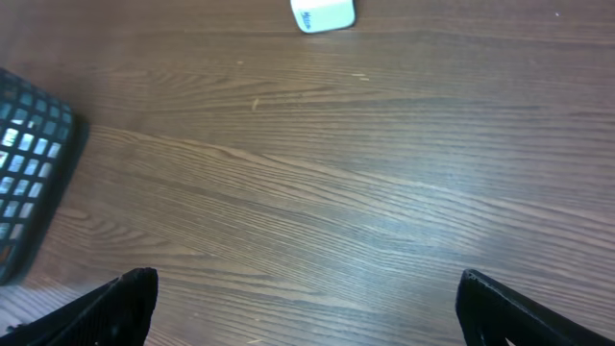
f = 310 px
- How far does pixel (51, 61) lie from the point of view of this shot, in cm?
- 70.5 centimetres
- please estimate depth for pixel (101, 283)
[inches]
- 19.8 inches
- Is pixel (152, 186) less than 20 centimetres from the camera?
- No
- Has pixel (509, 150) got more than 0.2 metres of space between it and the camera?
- Yes
